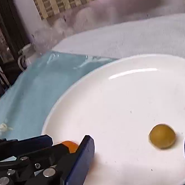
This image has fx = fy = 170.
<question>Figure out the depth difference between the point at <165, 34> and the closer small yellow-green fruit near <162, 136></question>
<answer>23.3 centimeters</answer>
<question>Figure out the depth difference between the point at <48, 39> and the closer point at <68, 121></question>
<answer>89.4 centimeters</answer>
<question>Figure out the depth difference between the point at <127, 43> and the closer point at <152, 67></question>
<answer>17.5 centimeters</answer>
